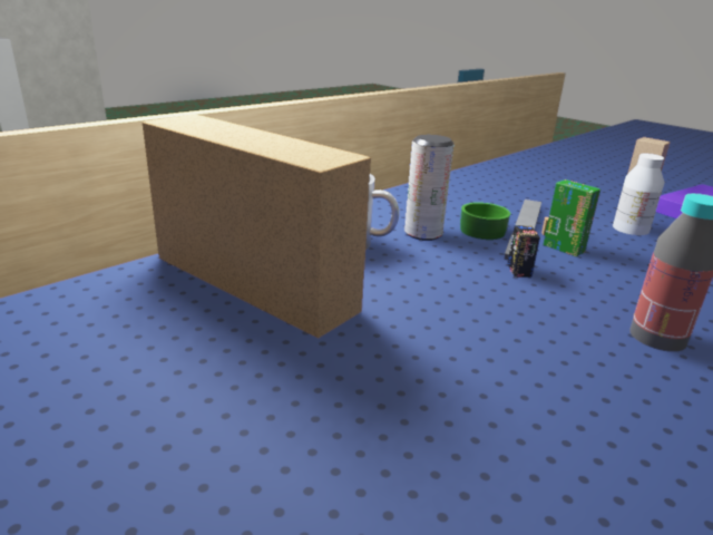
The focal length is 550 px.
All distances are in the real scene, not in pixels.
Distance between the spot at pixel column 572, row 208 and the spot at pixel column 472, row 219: 5.0 in
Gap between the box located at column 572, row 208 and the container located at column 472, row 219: 2.0 in
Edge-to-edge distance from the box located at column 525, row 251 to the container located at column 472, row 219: 2.9 in
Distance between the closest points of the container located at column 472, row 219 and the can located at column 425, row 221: 1.2 in
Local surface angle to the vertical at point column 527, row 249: 0°
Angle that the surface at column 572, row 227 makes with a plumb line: 0°
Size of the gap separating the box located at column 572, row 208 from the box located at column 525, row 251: 3.0 in
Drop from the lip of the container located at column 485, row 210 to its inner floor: 1.1 in
